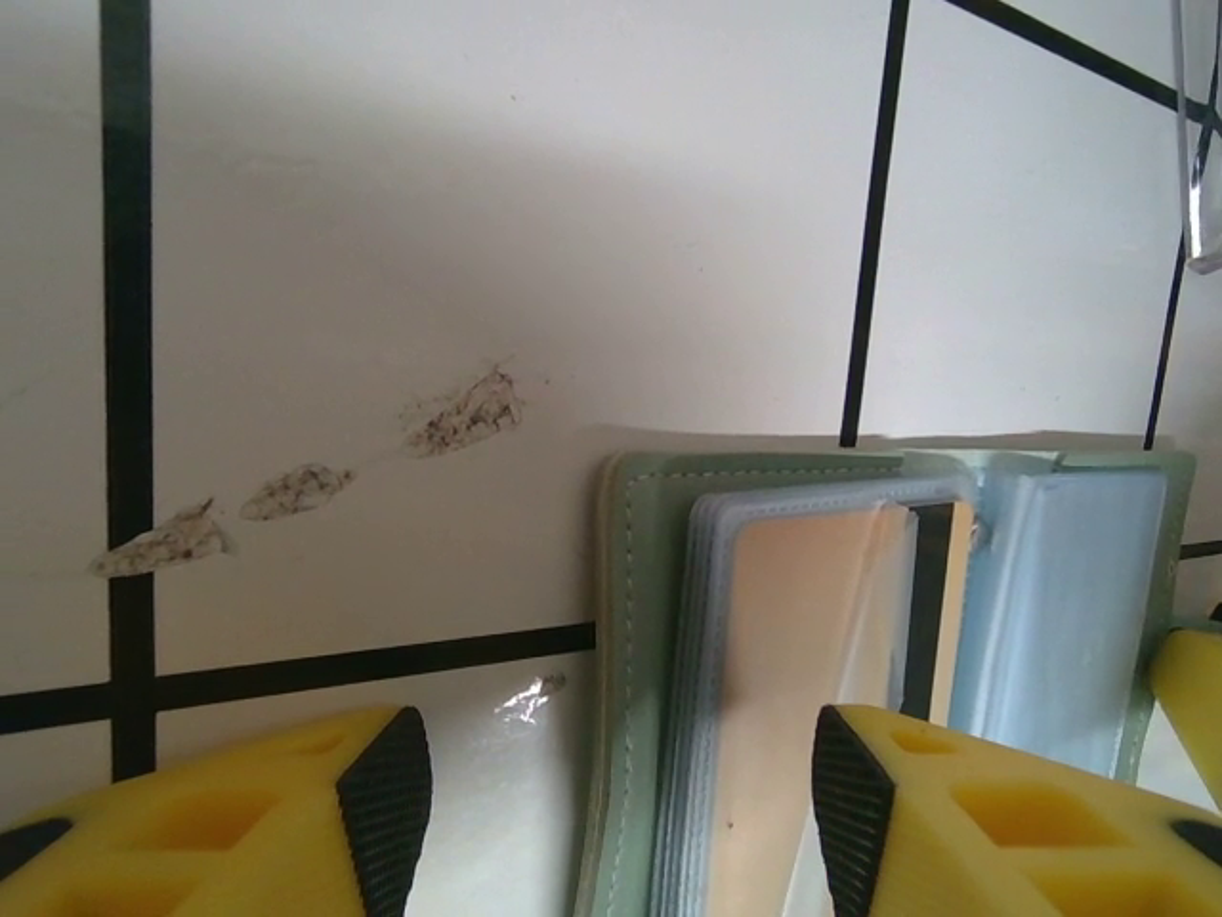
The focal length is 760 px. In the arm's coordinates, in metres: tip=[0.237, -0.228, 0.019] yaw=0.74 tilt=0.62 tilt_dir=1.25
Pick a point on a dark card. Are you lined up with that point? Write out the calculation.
Dark card: pixel (930, 593)
Going straight down, the gripper lands at: (578, 705)
Offset right in the image ≈ 0.063 m
Offset up in the image ≈ 0.006 m
Image right, in the arm's axes = (cos(yaw), sin(yaw)) = (cos(0.74), sin(0.74)) = (0.738, 0.674)
Image up, in the arm's axes = (-sin(yaw), cos(yaw)) = (-0.674, 0.738)
Move = offset right × image right + offset up × image up = 0.063 × (0.738, 0.674) + 0.006 × (-0.674, 0.738) = (0.042, 0.047) m
Goal = tip + move = (0.237, -0.228) + (0.042, 0.047) = (0.279, -0.181) m
Length of the move = √(0.042² + 0.047²) = 0.063 m
Lined up (within 0.02 m)? 0.063 ≥ 0.02, so no
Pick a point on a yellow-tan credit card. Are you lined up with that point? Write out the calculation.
Yellow-tan credit card: pixel (802, 631)
Going straight down, the gripper lands at: (578, 705)
Offset right in the image ≈ 0.032 m
Offset up in the image ≈ 0.006 m
Image right, in the arm's axes = (cos(yaw), sin(yaw)) = (cos(0.74), sin(0.74)) = (0.738, 0.674)
Image up, in the arm's axes = (-sin(yaw), cos(yaw)) = (-0.674, 0.738)
Move = offset right × image right + offset up × image up = 0.032 × (0.738, 0.674) + 0.006 × (-0.674, 0.738) = (0.020, 0.026) m
Goal = tip + move = (0.237, -0.228) + (0.020, 0.026) = (0.257, -0.202) m
Length of the move = √(0.020² + 0.026²) = 0.033 m
Lined up (within 0.02 m)? 0.033 ≥ 0.02, so no
